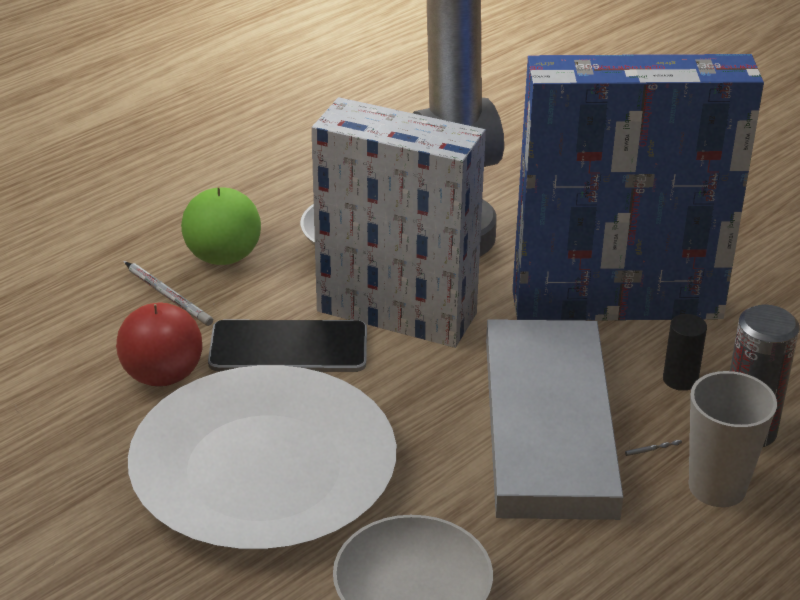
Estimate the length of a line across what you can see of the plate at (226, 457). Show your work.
Physical size ≈ 24.0 cm
Edges: (128, 457), (395, 457)
Apparent size = 395 − 128 = 267 px
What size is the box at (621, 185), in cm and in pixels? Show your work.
Physical size ≈ 21.7 cm
Edges: (520, 179), (744, 194)
Apparent size = √((744 − 520)² + (194 − 179)²) = 225 px
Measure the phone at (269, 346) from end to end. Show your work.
Physical size ≈ 15.5 cm
Edges: (210, 346), (366, 346)
Apparent size = 366 − 210 = 156 px
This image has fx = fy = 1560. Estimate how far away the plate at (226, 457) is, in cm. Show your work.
Distance = focal length × physical size ÷ apparent size = 1560 × 24.0 ÷ 267 = 140.2 cm
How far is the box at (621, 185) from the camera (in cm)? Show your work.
Distance = focal length × physical size ÷ apparent size = 1560 × 21.7 ÷ 225 = 150.5 cm
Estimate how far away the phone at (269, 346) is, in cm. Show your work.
Distance = focal length × physical size ÷ apparent size = 1560 × 15.5 ÷ 156 = 155.0 cm
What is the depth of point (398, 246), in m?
1.512
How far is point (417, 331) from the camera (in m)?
1.565
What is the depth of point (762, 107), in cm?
194.3
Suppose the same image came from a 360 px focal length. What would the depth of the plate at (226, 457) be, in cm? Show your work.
Distance = focal length × physical size ÷ apparent size = 360 × 24.0 ÷ 267 = 32.4 cm
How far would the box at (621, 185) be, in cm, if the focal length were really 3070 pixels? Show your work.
Distance = focal length × physical size ÷ apparent size = 3070 × 21.7 ÷ 225 = 296.1 cm
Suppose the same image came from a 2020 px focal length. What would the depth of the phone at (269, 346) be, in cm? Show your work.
Distance = focal length × physical size ÷ apparent size = 2020 × 15.5 ÷ 156 = 200.7 cm
